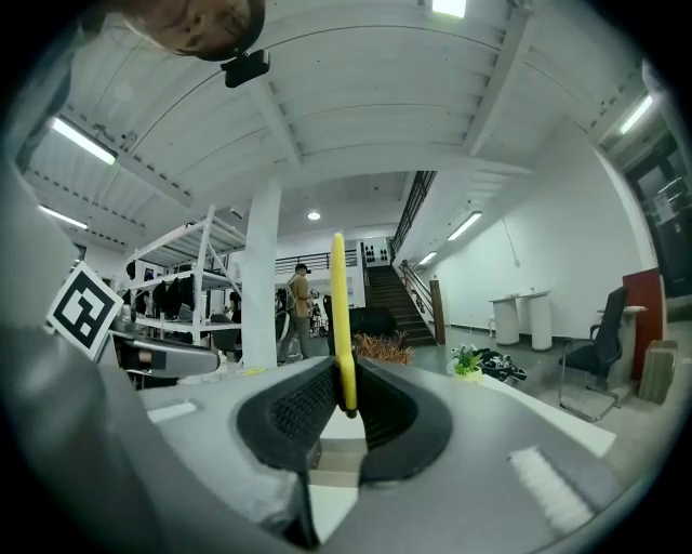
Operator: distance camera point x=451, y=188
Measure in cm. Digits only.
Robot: 216
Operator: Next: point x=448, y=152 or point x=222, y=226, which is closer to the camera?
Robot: point x=222, y=226
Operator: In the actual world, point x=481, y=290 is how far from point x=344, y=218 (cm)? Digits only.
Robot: 539
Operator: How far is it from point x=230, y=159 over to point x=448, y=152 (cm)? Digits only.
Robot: 252
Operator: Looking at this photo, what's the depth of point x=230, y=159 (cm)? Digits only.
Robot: 144
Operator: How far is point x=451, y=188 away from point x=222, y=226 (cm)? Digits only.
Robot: 307
